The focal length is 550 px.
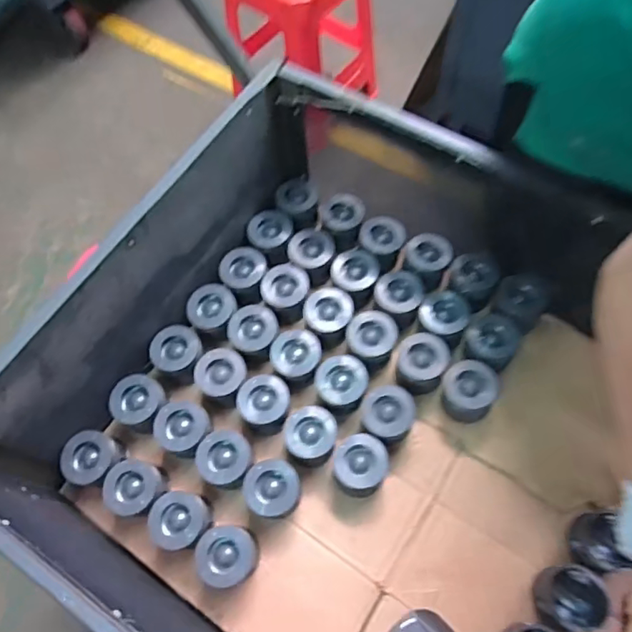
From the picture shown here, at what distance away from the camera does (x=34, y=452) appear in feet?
2.720

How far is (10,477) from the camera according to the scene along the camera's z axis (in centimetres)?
79.5

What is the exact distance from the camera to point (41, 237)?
1550 mm

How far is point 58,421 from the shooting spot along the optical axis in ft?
2.763

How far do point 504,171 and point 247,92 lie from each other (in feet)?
1.347

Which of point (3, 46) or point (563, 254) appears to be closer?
point (563, 254)

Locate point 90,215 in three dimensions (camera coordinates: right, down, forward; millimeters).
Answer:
(-643, -286, 1555)

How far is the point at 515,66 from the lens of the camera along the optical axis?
70.1 centimetres

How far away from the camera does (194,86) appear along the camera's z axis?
1.723m

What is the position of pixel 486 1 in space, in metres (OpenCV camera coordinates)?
(0.344, -0.635, 1.101)

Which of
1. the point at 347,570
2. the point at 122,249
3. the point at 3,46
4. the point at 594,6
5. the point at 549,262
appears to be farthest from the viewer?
the point at 3,46

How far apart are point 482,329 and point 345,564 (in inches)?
17.47

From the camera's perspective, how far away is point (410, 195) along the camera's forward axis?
1.487 m

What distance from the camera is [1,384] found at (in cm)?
70.8

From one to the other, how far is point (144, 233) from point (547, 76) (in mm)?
572

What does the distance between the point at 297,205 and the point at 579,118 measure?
55.4cm

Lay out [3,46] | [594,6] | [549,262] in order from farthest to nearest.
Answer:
[3,46]
[549,262]
[594,6]

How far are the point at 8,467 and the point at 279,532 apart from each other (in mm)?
421

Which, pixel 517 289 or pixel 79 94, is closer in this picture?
pixel 517 289

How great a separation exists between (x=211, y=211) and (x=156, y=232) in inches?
5.05

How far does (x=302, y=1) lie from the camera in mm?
1256

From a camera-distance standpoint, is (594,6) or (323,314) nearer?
(594,6)

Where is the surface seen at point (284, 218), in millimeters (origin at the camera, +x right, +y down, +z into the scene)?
(-59, -186, 1040)
